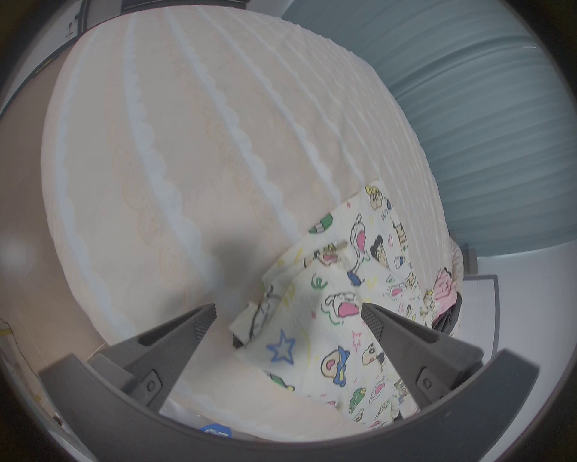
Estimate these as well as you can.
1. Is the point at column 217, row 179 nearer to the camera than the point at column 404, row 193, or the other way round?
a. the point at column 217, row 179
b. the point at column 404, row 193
a
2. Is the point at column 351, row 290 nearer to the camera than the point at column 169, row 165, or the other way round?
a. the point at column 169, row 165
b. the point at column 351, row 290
a
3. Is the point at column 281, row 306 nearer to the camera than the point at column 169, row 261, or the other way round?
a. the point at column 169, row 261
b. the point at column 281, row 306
a
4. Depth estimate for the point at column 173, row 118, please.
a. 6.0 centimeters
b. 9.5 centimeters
b
